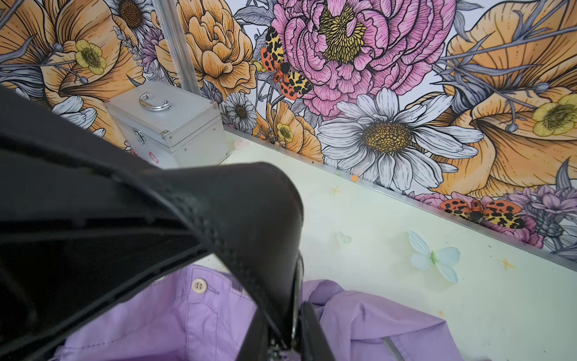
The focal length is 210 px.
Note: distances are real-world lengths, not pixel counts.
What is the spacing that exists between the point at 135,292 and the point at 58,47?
630mm

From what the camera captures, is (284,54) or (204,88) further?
(204,88)

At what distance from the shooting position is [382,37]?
0.403 metres

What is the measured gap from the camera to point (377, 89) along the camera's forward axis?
0.458m

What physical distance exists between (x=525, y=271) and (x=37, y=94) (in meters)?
1.055

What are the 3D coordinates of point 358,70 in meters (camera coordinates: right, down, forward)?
(0.145, -0.211, 0.454)

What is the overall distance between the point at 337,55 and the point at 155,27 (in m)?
0.499

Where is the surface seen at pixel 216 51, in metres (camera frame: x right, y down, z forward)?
(-0.205, -0.336, 0.606)

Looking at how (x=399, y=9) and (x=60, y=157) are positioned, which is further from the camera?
(x=399, y=9)

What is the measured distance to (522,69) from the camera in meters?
0.342

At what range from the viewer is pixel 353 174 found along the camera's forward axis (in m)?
0.627

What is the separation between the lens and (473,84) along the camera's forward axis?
0.380 m

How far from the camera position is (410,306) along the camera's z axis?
394 millimetres

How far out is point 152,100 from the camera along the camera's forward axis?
1.710ft

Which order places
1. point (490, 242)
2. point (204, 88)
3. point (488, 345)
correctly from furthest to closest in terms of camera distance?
point (204, 88), point (490, 242), point (488, 345)

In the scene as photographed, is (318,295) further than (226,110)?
No

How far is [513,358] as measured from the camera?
0.345 m

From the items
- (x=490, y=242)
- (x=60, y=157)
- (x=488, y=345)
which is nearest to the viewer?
(x=60, y=157)

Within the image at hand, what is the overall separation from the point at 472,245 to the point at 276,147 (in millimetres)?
553

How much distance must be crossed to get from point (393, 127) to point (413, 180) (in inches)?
5.88

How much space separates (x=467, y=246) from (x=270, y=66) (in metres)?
0.604

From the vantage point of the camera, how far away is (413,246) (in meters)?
0.471

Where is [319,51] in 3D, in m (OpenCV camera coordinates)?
(0.066, -0.258, 0.469)
